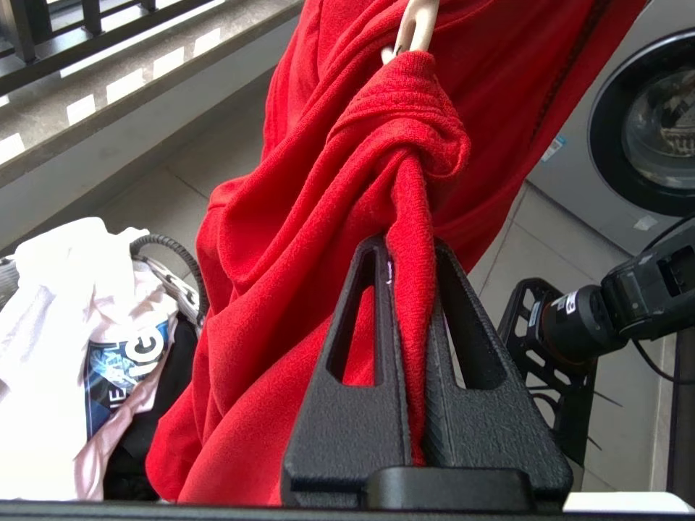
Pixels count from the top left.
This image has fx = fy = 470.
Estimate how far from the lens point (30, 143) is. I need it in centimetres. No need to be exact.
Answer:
74 cm
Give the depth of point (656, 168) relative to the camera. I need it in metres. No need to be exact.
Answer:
1.29 m
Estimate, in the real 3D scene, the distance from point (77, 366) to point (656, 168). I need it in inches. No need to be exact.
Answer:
57 in
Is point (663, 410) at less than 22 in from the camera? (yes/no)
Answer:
no
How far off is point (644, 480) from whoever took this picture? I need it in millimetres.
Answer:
1153 mm
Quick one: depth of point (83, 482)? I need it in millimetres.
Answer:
503 mm
